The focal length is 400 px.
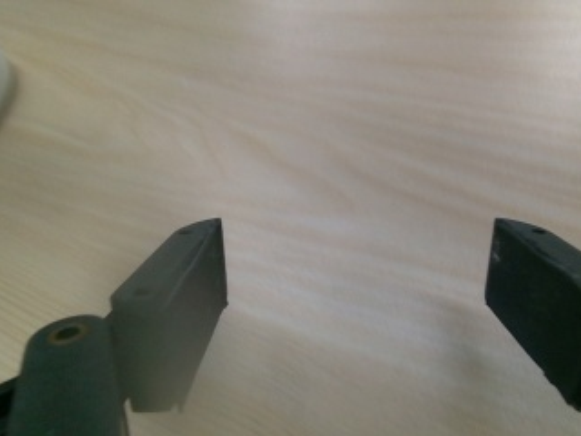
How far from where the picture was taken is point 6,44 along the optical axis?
0.872ft

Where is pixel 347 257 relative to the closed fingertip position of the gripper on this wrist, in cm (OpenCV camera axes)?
(0.4, 0.9, 3.9)

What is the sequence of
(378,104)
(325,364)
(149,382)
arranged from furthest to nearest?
(378,104), (325,364), (149,382)

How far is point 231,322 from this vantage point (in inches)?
5.75

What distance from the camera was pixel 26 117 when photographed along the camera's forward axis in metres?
0.225

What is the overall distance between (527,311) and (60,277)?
0.556 feet

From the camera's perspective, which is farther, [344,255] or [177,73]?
[177,73]

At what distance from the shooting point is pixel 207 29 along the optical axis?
23.5cm

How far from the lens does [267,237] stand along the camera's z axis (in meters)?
0.161

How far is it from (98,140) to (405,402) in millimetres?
183

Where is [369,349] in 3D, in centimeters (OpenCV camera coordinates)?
(2.7, 4.5, 13.3)

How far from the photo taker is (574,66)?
0.175m

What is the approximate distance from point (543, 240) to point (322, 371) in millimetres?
82

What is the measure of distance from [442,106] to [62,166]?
0.602 ft

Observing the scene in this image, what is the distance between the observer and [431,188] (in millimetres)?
158

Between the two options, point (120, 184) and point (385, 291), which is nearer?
point (385, 291)

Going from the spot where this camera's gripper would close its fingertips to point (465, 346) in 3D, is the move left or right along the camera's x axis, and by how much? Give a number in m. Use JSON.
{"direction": "right", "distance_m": 0.040}

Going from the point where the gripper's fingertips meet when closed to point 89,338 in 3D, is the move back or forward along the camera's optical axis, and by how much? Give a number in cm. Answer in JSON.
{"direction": "back", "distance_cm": 4.8}

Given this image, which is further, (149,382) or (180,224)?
(180,224)

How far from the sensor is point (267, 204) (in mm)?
169

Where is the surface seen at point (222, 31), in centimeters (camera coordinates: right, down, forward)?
(-3.9, -10.8, 23.2)

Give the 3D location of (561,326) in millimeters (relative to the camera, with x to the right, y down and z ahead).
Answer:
(52, 21, 71)

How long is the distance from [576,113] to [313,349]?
0.497 ft

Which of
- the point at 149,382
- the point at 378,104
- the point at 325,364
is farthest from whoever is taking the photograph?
the point at 378,104

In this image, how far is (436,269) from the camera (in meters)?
0.141

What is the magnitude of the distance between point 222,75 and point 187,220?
87 millimetres

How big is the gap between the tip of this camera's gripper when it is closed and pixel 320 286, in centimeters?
4.1
